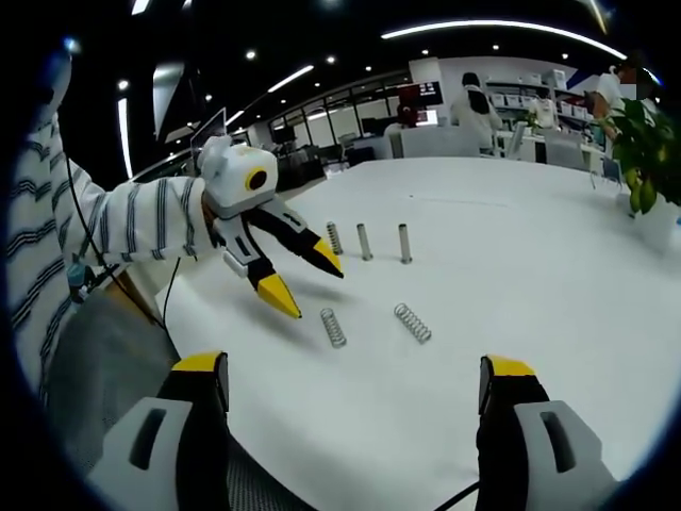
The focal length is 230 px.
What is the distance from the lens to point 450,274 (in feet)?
0.918

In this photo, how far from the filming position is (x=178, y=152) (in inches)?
167.21

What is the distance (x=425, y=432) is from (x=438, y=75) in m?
6.185

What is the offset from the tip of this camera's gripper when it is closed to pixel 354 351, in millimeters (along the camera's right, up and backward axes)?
(1, -32, -92)

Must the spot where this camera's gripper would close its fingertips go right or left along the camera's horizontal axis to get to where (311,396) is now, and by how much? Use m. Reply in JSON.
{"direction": "left", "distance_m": 0.040}

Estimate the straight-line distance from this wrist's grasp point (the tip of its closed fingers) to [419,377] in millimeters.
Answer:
89

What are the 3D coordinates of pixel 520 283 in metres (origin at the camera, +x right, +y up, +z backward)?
(0.217, -0.030, -0.225)

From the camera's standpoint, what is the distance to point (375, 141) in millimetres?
4331

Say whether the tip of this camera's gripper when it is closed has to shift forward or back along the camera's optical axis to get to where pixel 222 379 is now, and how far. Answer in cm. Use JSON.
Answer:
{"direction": "back", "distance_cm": 4.5}

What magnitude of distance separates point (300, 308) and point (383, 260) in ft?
0.469

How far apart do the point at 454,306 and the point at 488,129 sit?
2.480 m

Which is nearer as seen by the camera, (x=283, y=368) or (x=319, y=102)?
(x=283, y=368)

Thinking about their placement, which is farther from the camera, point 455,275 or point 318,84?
point 318,84

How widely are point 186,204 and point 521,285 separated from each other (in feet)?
1.416

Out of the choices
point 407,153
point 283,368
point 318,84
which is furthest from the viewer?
point 318,84

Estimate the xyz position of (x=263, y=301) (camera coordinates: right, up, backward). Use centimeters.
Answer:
(-13.2, -6.4, -32.4)

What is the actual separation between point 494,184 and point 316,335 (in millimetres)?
611

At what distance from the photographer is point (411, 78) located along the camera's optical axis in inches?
164.66

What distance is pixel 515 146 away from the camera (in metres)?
1.481

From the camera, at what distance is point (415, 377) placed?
177 millimetres

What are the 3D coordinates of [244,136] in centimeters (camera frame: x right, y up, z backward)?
(-291.6, 341.5, -508.3)

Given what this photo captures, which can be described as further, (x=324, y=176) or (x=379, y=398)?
(x=324, y=176)

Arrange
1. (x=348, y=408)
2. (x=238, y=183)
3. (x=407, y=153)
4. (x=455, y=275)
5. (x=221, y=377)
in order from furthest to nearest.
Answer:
(x=407, y=153)
(x=455, y=275)
(x=238, y=183)
(x=348, y=408)
(x=221, y=377)

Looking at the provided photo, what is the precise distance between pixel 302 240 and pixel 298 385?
0.155 m

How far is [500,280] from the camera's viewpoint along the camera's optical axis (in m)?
0.242

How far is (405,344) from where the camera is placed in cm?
21.0

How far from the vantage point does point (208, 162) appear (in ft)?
0.557
